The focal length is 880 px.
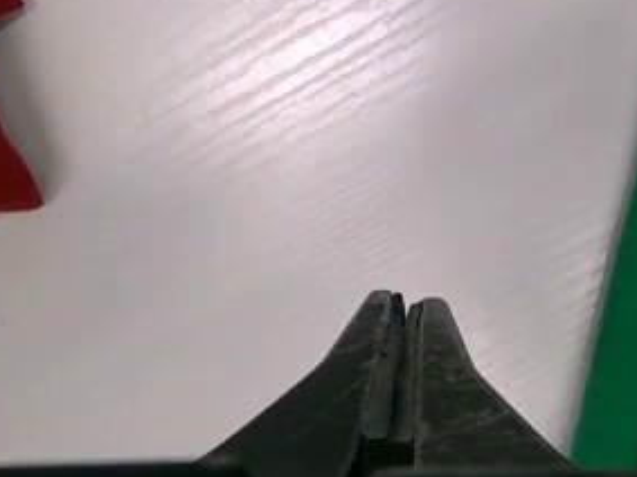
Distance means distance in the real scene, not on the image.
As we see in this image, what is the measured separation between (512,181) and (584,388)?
65mm

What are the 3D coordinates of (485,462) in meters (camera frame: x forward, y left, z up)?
(0.077, -0.015, -0.020)

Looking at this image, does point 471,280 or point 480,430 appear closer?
point 480,430

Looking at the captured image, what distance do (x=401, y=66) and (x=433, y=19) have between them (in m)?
0.015

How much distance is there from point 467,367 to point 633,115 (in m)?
0.144

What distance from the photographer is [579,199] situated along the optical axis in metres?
0.234

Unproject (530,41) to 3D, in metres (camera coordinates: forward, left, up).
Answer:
(0.225, -0.056, 0.052)

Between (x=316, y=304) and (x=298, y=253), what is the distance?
0.016 m

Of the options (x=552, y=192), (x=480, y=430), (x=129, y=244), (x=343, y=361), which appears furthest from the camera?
(x=129, y=244)

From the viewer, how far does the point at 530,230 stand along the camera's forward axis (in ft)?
0.782

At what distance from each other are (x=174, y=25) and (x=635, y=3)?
12.2 cm

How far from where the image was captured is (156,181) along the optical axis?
0.830 feet

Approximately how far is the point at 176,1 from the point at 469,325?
0.391ft

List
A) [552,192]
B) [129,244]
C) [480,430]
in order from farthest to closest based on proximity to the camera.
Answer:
1. [129,244]
2. [552,192]
3. [480,430]

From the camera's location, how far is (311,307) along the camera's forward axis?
25.5 centimetres

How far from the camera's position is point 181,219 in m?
0.255

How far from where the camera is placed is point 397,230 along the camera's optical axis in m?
0.245

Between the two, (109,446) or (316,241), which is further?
(109,446)

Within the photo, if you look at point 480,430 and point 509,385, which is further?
point 509,385

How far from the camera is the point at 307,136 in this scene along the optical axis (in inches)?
9.54

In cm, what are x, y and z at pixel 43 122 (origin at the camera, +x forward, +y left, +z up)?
(25.4, 7.4, 3.2)

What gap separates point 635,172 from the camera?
229 millimetres

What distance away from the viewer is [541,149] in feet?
0.762
